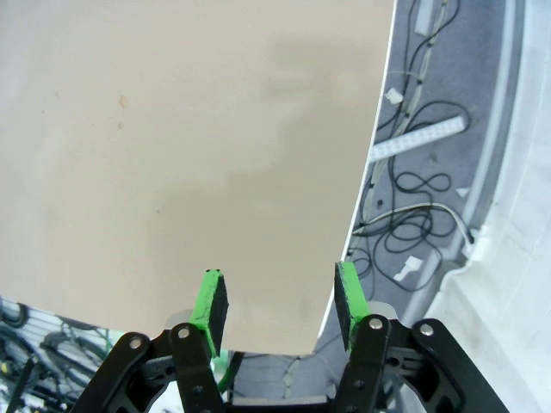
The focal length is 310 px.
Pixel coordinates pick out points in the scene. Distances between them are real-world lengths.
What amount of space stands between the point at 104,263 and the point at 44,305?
0.514 feet

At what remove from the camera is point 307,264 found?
1.073 ft

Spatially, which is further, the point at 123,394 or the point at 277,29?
the point at 277,29

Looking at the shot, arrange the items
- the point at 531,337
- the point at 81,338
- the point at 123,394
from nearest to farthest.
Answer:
the point at 123,394 → the point at 81,338 → the point at 531,337

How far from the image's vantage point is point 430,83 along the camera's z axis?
1.054 m

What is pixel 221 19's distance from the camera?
22.1 centimetres

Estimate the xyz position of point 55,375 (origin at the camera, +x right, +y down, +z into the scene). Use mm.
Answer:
(-614, 454, 624)

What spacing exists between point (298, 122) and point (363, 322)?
0.195 metres

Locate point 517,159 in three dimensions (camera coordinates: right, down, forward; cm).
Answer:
(101.1, -22.1, 101.2)

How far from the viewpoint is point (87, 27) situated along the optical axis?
20.9 centimetres

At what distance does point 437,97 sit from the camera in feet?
3.529

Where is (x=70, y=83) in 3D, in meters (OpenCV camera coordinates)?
(-0.193, -0.121, 0.230)

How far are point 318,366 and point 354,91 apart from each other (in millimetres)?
1302

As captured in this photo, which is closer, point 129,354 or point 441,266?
point 129,354

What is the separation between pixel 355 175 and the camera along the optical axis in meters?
0.286

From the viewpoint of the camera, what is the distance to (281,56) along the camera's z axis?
237 millimetres

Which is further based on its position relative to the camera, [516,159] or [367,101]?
[516,159]

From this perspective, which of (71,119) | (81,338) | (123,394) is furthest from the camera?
(81,338)

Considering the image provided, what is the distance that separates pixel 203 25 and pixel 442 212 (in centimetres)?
130.7

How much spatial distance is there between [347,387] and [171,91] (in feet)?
0.826

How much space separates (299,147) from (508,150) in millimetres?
1319

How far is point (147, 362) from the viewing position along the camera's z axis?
0.094 m

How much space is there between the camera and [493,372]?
2.739ft
